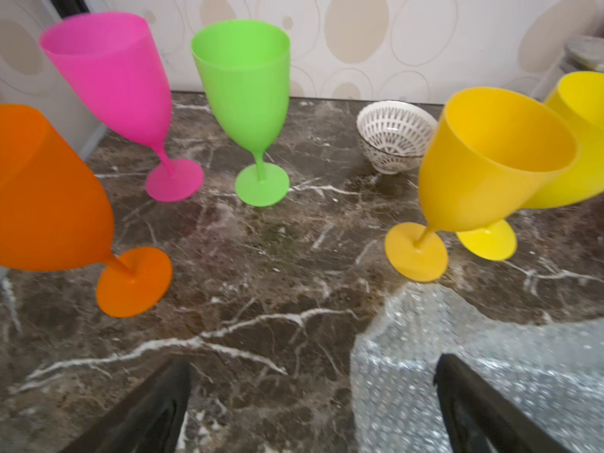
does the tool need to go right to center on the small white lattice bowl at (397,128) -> yes
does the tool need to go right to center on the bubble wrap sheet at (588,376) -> yes
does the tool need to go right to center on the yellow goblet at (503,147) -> yes
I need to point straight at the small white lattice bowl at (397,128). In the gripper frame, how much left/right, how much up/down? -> right: 129 millimetres / up: 39 millimetres
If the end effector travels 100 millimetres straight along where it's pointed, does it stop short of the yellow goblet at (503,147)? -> yes
